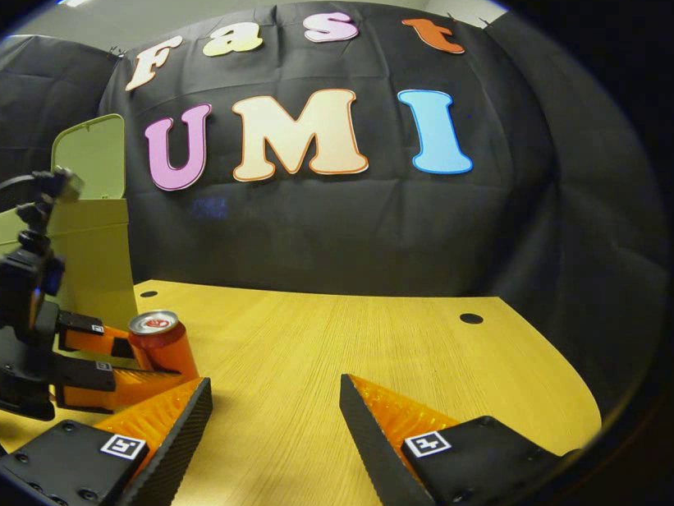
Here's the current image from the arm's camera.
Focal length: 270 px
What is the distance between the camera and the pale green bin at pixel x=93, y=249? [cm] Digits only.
22.6
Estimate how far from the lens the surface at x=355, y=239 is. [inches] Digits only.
27.7
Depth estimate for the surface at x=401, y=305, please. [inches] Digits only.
25.7
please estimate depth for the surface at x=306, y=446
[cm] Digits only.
21.3
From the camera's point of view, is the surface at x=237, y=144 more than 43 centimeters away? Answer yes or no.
yes
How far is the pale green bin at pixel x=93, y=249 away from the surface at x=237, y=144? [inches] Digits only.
22.7
